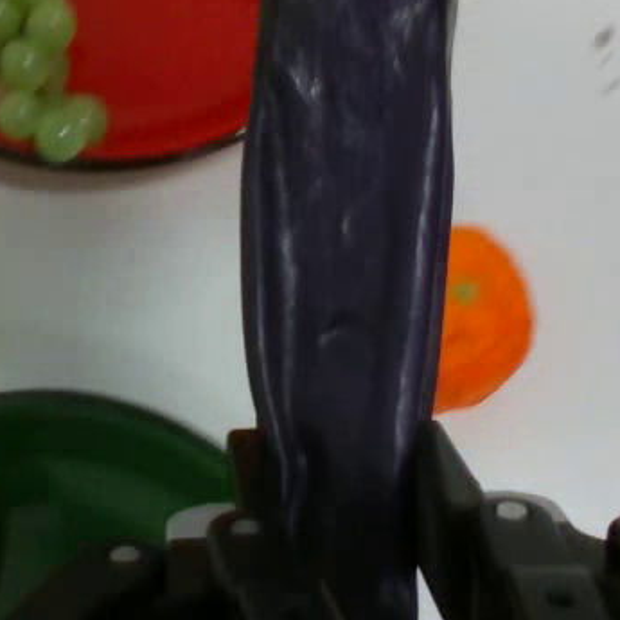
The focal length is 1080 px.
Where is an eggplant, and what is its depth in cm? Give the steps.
Pixel: (349, 166)
Edge pixels: (243, 290), (442, 294)
Span in the image = √((442 - 243)² + (294 - 290)²) = 199 px
Real span ≈ 3.4 cm
Depth = focal length · real span / span in the image = 1080 · 3.4 / 199 = 18.5 cm
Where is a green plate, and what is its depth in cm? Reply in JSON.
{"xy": [62, 471], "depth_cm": 38.3}
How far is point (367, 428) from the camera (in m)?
0.184
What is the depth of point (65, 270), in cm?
41.6
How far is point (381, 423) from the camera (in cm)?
18.4
